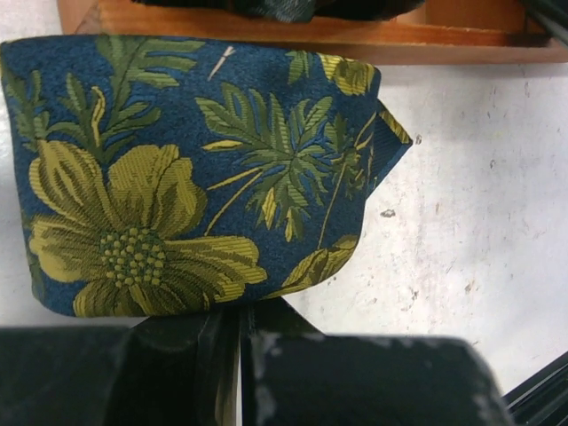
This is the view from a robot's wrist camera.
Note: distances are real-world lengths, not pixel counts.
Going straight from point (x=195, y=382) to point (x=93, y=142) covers 2 inches.
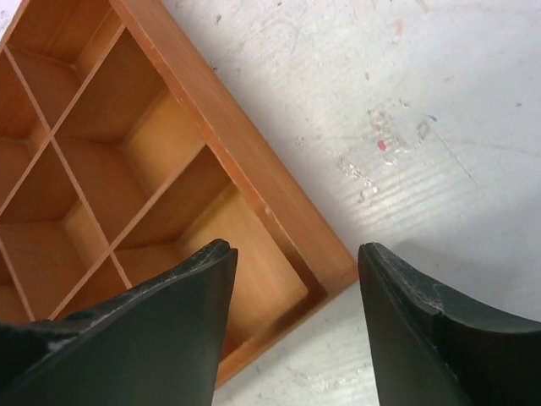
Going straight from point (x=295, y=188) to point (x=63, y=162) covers 5 inches.
